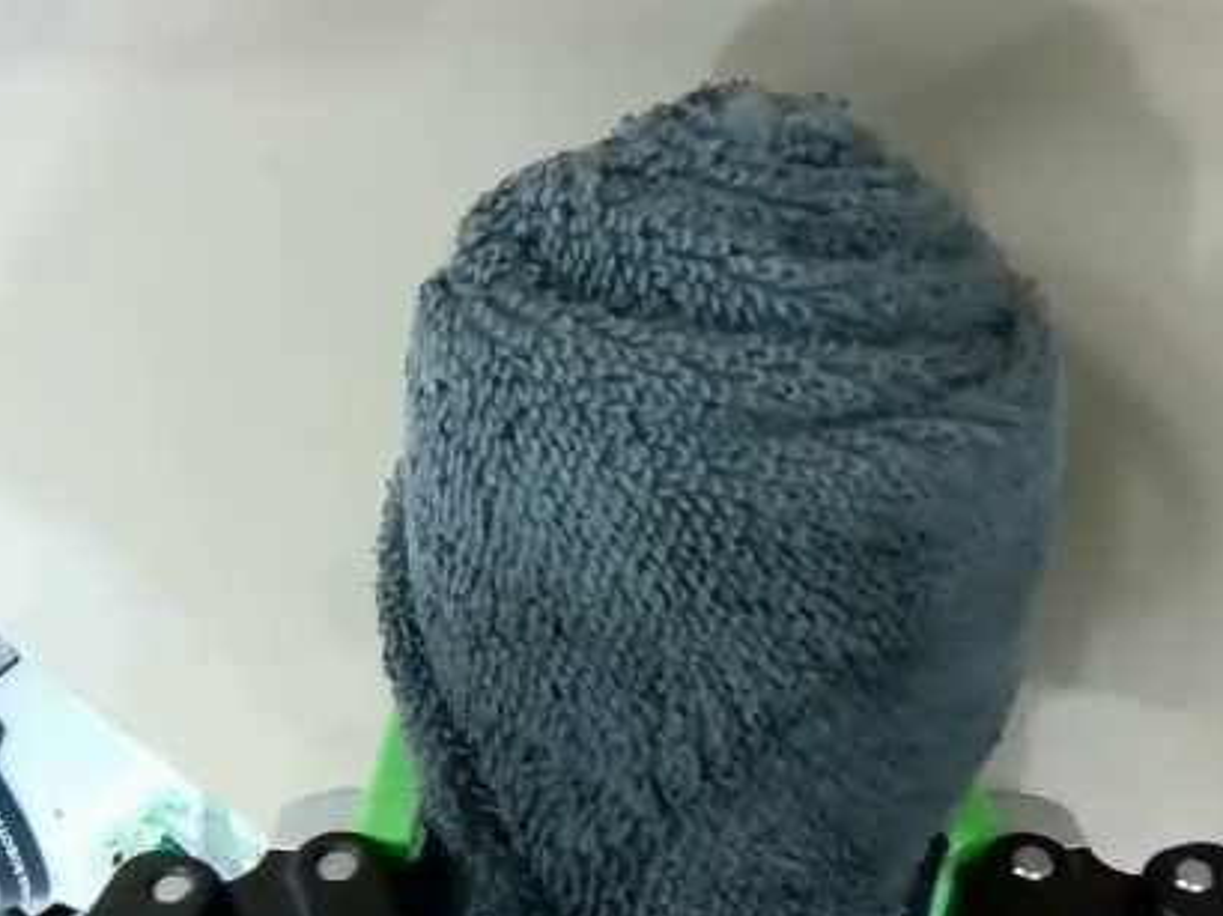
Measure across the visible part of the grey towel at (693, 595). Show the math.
Physical span ≈ 6.8 cm
Edge pixels: (380, 546), (1022, 648)
Span in pixels = √((1022 - 380)² + (648 - 546)²) = 650 px
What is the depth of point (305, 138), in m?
0.190
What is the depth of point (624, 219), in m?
0.093
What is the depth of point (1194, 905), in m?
0.088
